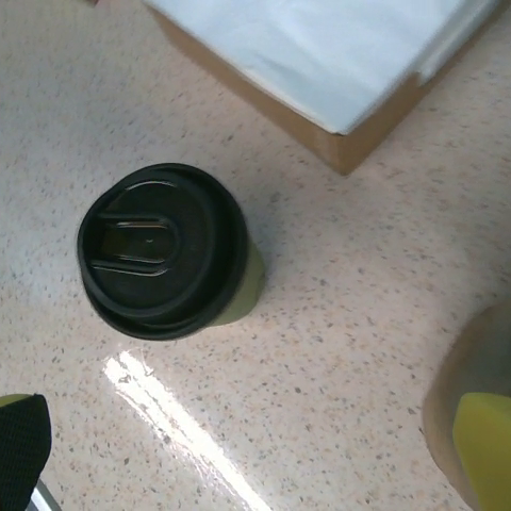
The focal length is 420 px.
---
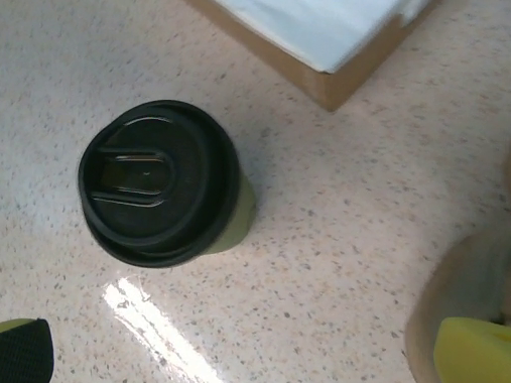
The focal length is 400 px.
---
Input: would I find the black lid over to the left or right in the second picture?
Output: left
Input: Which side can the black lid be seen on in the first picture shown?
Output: left
